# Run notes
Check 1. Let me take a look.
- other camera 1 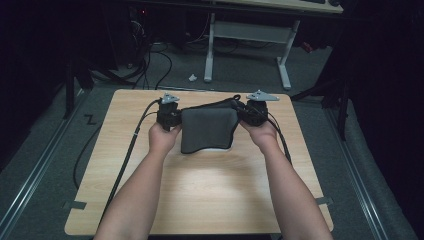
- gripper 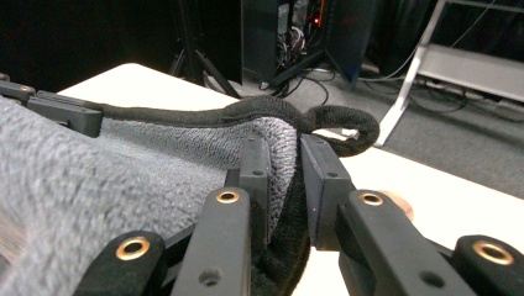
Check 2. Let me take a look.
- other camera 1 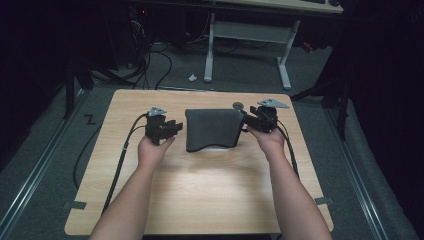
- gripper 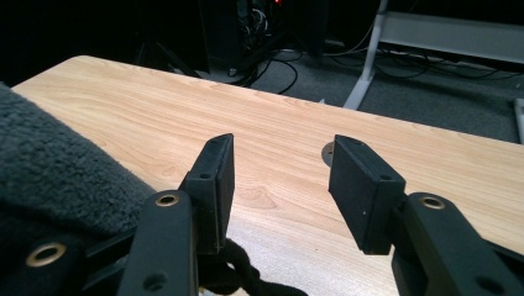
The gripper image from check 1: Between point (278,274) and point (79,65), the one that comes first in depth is point (278,274).
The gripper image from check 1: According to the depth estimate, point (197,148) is 11.8 cm from the camera.
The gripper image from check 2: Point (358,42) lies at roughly 170.6 cm from the camera.
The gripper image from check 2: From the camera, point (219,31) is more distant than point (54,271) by 137.7 cm.
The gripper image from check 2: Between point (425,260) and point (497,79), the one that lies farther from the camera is point (497,79).
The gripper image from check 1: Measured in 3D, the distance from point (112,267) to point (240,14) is 143.3 cm.
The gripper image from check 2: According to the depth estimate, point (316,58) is 146.0 cm from the camera.
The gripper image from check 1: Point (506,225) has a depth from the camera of 26.4 cm.
